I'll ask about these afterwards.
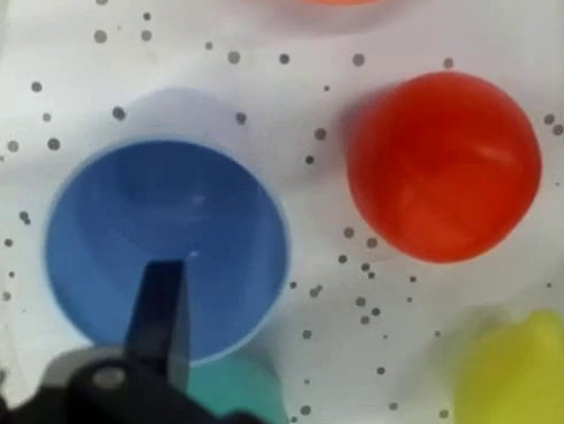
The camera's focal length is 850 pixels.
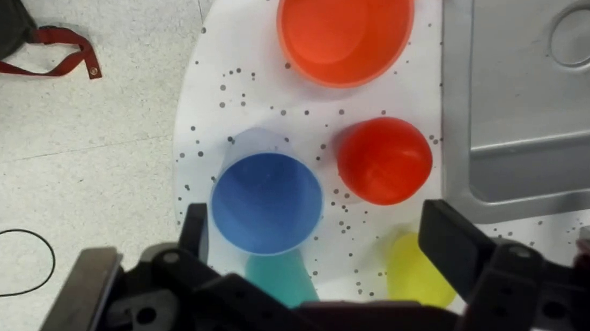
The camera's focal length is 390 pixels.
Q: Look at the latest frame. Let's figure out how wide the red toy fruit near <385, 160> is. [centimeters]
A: Looks like 4.5 cm.
